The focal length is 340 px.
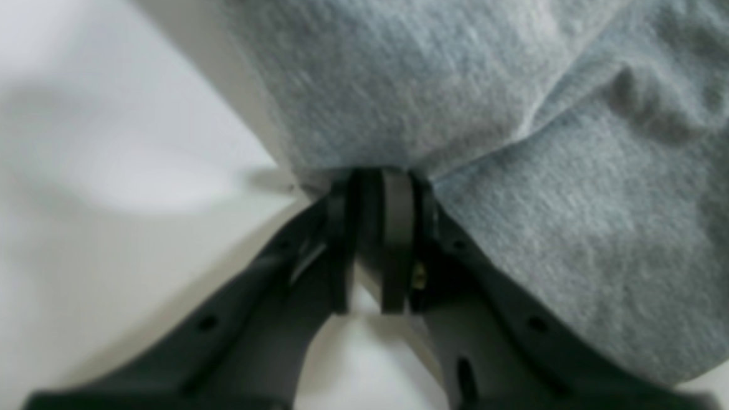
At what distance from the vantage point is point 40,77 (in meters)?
0.100

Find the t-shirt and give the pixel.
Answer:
(470, 77)

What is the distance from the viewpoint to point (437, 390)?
121 millimetres

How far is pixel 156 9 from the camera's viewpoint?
10.0 cm

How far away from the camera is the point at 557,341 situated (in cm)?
5.7

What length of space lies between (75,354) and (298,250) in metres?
0.089

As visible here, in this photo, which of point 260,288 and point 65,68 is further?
point 65,68

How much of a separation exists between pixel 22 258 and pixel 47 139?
37mm

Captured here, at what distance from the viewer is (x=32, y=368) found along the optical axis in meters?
0.108

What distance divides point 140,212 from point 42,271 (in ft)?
0.118

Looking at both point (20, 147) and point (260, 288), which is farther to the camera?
point (20, 147)

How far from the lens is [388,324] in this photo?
118 mm

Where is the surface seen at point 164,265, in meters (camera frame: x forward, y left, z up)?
(0.107, 0.062, -0.019)

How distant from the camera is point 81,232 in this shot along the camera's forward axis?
10.5cm

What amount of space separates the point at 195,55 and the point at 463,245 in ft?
0.314

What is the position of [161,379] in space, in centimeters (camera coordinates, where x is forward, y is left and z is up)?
(5.1, 3.0, -2.6)

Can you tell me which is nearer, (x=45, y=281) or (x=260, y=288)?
(x=260, y=288)

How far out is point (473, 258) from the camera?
0.079 meters
